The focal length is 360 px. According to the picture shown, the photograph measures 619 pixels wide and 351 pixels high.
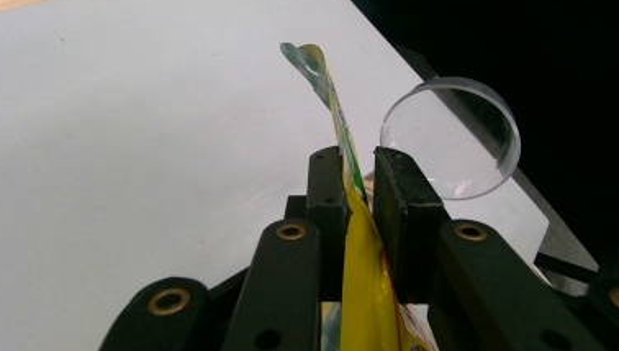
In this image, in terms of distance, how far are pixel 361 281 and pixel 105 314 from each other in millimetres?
219

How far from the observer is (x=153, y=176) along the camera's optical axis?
278 mm

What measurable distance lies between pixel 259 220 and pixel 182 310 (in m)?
0.24

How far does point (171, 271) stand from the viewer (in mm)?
258

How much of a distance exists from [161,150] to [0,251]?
117 mm

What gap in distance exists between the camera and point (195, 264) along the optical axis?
26.6 cm

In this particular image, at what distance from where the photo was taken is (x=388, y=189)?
9.0cm

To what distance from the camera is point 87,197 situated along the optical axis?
0.835 feet

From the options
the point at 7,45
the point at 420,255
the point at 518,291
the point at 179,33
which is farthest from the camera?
the point at 179,33

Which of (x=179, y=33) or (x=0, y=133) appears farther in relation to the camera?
(x=179, y=33)

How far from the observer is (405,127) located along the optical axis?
0.22 meters

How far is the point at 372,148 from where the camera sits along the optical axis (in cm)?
37.9

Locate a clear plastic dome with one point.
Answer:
[454, 140]

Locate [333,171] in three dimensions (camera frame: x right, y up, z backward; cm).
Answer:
(0.7, 0.1, -9.7)

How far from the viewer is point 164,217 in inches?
10.62

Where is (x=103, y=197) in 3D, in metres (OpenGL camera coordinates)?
(-0.147, -0.016, -0.259)

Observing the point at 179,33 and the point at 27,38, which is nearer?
the point at 27,38

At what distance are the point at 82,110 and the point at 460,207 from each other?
37.6 centimetres

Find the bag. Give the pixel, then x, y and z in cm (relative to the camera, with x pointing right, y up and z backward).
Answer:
(365, 289), at (1.3, -2.6, -8.0)
